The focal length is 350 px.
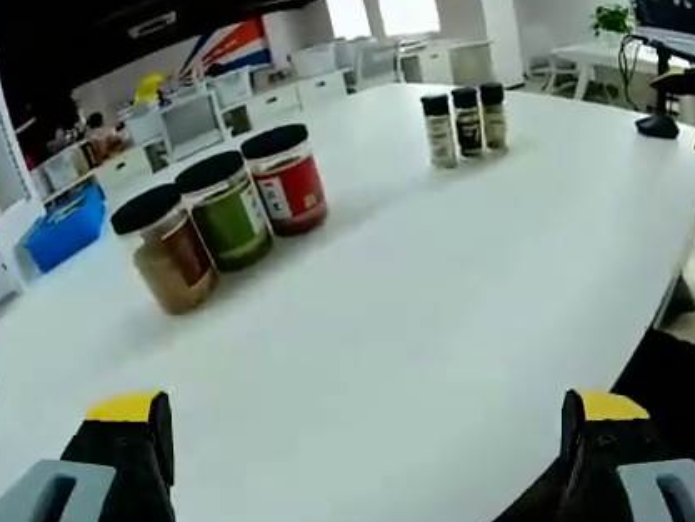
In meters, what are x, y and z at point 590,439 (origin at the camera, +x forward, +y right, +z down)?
(0.068, 0.063, 0.050)

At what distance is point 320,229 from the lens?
441 millimetres

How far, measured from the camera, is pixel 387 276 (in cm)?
33.4

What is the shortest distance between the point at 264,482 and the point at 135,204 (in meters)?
0.290

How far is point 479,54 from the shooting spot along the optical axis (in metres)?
3.328

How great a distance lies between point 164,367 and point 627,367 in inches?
15.33

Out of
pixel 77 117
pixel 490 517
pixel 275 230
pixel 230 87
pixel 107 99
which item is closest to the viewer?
pixel 490 517

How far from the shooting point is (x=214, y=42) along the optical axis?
5.410 meters

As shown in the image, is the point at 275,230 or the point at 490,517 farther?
the point at 275,230

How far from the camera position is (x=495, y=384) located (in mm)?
212

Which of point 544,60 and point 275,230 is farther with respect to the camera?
point 544,60

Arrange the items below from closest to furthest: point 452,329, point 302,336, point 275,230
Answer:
point 452,329 → point 302,336 → point 275,230

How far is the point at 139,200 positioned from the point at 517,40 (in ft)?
15.541

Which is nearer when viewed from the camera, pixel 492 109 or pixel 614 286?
pixel 614 286

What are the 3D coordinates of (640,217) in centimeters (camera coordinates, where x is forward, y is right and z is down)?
(28.9, 32.4, -3.9)

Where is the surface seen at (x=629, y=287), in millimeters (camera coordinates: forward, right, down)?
(230, 238, 29)

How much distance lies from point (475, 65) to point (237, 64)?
455.2 cm

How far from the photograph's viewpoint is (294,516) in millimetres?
169

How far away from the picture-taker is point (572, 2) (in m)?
2.946

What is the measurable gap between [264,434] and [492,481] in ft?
0.502

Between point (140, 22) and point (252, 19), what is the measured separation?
219.1 centimetres

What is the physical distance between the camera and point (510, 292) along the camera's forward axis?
27.3 centimetres

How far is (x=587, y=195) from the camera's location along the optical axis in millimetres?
349
